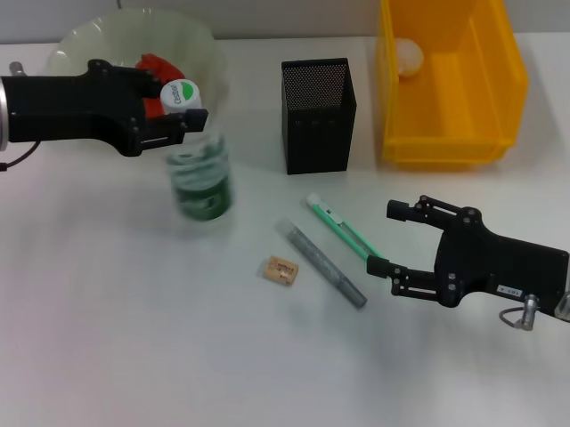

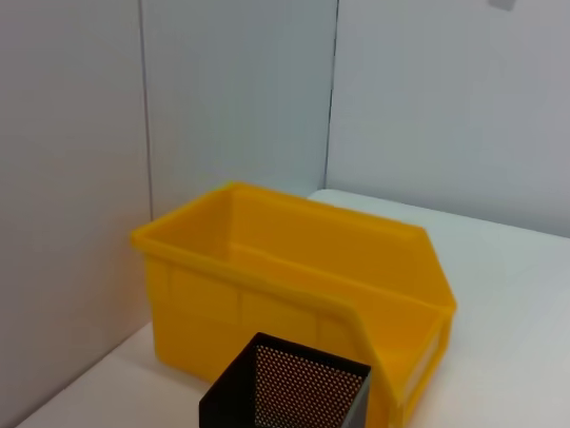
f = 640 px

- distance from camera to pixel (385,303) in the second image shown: 53.1 cm
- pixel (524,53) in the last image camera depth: 76.4 cm
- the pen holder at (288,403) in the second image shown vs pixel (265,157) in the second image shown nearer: the pen holder at (288,403) in the second image shown
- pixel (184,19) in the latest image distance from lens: 53.4 cm
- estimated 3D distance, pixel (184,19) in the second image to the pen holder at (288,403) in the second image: 32.4 cm
